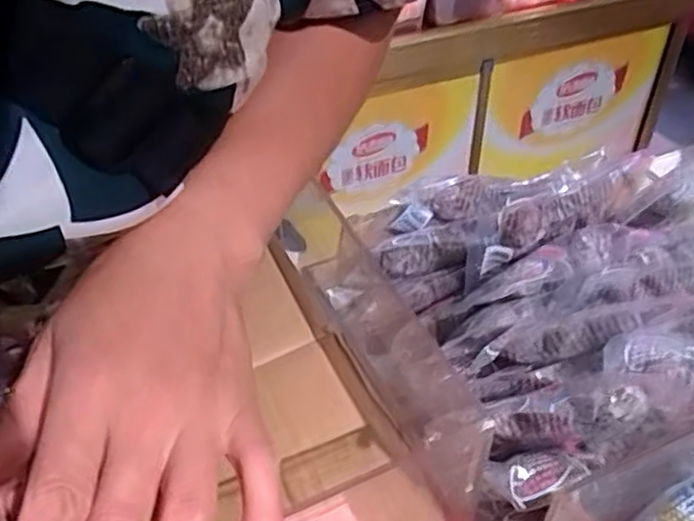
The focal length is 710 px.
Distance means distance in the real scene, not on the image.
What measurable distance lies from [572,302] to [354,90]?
173 millimetres

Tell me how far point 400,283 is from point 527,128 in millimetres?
1029

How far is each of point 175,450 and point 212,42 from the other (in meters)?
0.144

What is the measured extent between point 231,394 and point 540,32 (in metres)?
1.229

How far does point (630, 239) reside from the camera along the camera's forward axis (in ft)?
1.357

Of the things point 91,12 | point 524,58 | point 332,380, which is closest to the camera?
point 91,12

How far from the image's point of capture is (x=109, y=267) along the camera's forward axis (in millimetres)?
282

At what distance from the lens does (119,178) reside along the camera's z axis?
26.7cm

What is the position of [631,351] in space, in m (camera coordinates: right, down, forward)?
(0.144, 0.047, 0.355)

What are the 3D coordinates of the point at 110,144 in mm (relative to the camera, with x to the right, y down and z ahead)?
(-84, -41, 255)

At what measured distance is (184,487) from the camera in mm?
241

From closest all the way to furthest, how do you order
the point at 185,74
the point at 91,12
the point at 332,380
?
the point at 91,12, the point at 185,74, the point at 332,380

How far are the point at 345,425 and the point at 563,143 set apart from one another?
4.133ft

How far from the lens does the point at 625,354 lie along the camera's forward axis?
13.99 inches

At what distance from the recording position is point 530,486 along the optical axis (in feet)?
1.087

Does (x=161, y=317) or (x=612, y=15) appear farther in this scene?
(x=612, y=15)

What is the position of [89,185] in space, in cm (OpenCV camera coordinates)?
(-9.3, -2.7, 26.0)

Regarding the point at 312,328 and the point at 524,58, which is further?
the point at 524,58

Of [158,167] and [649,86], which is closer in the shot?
[158,167]

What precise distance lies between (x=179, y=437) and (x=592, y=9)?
1295 mm

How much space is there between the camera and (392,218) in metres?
0.487

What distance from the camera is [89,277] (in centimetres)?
27.6

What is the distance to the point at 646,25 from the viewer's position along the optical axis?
1.435m
